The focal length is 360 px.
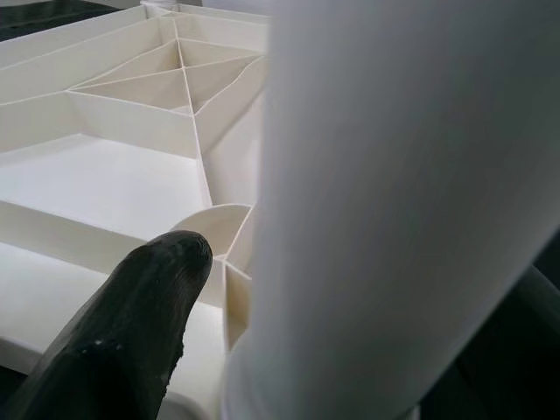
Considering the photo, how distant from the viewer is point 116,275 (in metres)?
0.069

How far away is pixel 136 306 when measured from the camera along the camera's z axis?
6.2 cm

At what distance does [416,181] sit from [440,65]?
0.54 inches

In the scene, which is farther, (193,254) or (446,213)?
(193,254)

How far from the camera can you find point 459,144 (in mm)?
40

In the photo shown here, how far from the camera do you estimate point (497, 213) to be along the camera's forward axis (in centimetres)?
6.1

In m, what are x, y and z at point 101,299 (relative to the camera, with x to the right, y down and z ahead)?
(-0.032, 0.017, 0.064)

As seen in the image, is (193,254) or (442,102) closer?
(442,102)

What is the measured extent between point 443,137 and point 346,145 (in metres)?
0.013

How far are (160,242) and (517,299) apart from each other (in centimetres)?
7.5

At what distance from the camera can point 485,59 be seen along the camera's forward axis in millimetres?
38

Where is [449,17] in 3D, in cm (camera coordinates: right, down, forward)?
(1.9, -2.1, 3.9)

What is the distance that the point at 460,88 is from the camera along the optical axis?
0.129ft

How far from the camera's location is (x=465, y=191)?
0.046 meters

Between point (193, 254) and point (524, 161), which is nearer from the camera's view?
point (524, 161)

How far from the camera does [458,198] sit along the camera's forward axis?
0.049m

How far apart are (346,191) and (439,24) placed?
23 millimetres

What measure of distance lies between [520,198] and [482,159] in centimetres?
1.7

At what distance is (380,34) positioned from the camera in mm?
46

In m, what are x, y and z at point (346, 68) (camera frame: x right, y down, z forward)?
(0.009, -0.020, 0.050)
